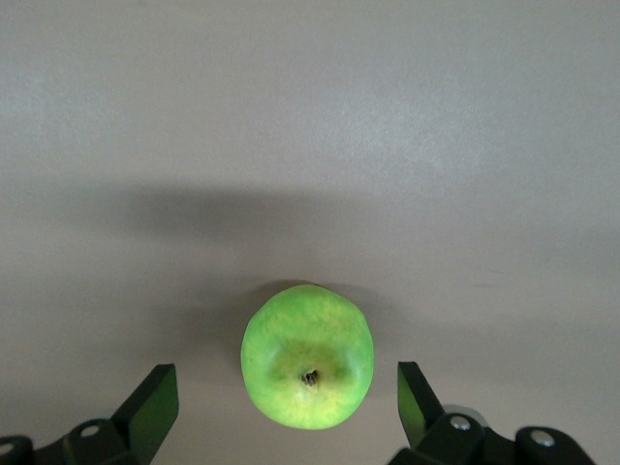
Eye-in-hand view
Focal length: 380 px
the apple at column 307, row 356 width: 0.07 metres
